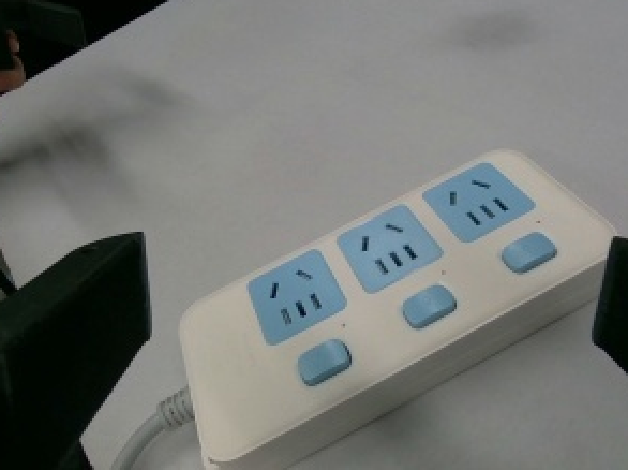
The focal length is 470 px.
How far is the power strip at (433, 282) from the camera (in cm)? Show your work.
Physical size ≈ 16.3 cm
Edges: (195, 408), (582, 204)
Size in the image = √((582 - 195)² + (408 - 204)²) = 437 px
Distance from the camera = focal length · physical size / size in the image = 470 · 16.3 / 437 = 17.5 cm
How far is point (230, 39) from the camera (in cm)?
44.6
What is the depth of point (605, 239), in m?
0.166
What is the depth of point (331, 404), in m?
0.153
